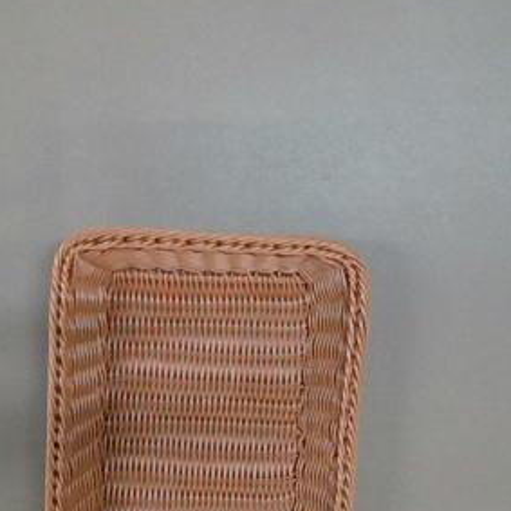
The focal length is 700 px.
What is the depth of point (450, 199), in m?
0.584
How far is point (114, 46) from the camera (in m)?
0.563
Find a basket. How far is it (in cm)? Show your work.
Position in the image: (210, 351)
Opposite edges: (49, 437), (354, 445)
Span in pixels = sqrt((354 - 49)**2 + (445 - 437)**2) = 305 px
Physical span ~ 23.8 cm
Distance from the camera = focal length * physical span / span in pixels = 700 * 23.8 / 305 = 54.6 cm
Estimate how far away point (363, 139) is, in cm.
57.7
